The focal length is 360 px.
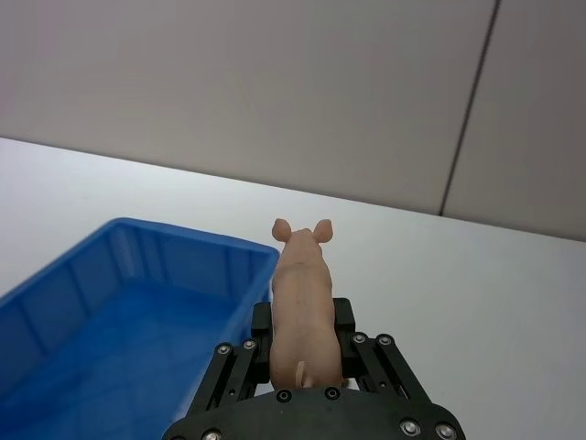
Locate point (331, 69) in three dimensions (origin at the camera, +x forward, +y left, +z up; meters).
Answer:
(0.460, -0.051, 0.193)

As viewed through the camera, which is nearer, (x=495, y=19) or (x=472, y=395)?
(x=472, y=395)

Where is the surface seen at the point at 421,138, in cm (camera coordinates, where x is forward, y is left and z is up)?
(46.3, -16.8, 10.5)

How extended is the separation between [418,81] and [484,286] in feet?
0.82

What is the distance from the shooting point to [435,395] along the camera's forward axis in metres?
0.28

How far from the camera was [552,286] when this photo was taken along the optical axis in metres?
0.38

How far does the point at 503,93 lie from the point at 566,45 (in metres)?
0.07

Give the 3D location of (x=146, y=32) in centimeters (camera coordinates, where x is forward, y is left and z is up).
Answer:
(49.7, 20.1, 26.1)

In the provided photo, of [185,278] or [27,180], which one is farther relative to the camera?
[27,180]

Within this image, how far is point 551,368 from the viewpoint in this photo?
302 mm

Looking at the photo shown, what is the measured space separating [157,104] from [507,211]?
527 millimetres

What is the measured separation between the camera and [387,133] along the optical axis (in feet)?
1.56

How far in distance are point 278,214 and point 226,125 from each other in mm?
165

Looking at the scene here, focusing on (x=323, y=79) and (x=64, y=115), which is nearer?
(x=323, y=79)

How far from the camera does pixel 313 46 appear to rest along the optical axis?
453 mm

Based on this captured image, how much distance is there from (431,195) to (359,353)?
0.41 metres

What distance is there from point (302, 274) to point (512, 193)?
0.41 meters

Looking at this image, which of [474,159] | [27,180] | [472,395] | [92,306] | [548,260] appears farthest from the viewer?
[27,180]

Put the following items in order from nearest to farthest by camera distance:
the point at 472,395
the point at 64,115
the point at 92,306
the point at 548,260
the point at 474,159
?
the point at 472,395, the point at 92,306, the point at 548,260, the point at 474,159, the point at 64,115

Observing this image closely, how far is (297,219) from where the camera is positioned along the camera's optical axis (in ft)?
1.57

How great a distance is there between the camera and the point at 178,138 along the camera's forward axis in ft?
1.89

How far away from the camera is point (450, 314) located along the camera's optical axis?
350 mm

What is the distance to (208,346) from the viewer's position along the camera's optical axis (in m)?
0.31
